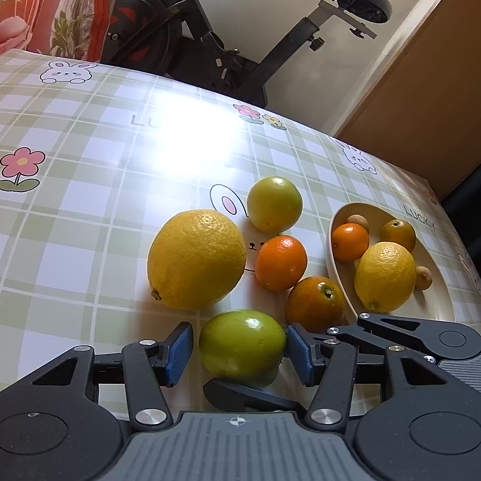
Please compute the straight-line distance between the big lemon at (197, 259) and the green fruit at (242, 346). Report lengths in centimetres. 4.9
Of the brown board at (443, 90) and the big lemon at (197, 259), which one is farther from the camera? brown board
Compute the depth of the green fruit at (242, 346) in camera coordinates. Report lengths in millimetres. 133
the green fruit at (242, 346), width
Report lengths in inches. 1.7
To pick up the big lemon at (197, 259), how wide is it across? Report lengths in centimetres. 5.4
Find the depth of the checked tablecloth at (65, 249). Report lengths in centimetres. 17.0
